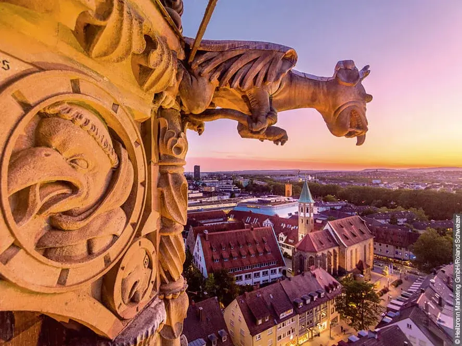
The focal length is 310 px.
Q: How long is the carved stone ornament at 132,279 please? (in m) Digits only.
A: 0.46
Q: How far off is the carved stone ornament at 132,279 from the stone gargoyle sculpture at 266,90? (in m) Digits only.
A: 1.58
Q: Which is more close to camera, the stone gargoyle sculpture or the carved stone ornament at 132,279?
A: carved stone ornament
